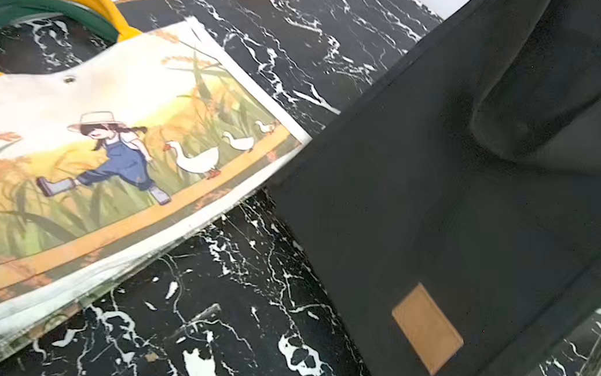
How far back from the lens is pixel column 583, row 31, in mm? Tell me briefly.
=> Pixel column 583, row 31 appears at a camera distance of 266 mm.
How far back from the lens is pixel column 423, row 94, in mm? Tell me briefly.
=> Pixel column 423, row 94 appears at a camera distance of 319 mm.
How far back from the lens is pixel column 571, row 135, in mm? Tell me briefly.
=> Pixel column 571, row 135 appears at a camera distance of 234 mm.
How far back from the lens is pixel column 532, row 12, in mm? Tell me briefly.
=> Pixel column 532, row 12 appears at a camera distance of 274 mm.
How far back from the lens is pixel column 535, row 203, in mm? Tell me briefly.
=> Pixel column 535, row 203 appears at a camera distance of 248 mm.
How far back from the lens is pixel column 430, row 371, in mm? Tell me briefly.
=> Pixel column 430, row 371 appears at a camera distance of 254 mm.
